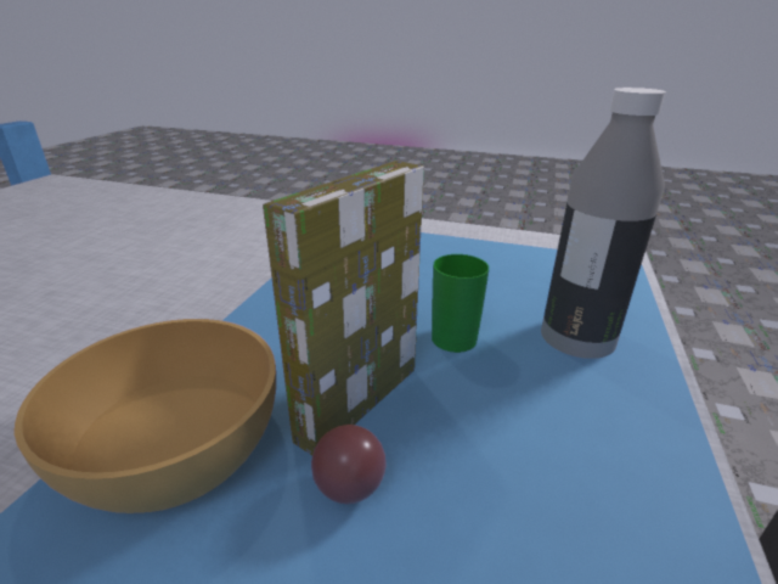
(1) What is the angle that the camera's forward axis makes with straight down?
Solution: Roughly 61 degrees.
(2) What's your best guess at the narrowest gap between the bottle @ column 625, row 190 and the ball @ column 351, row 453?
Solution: Roughly 18 cm.
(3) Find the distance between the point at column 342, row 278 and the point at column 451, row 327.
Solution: Roughly 14 cm.
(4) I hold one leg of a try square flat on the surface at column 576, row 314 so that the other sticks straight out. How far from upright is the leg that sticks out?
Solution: Roughly 90 degrees.
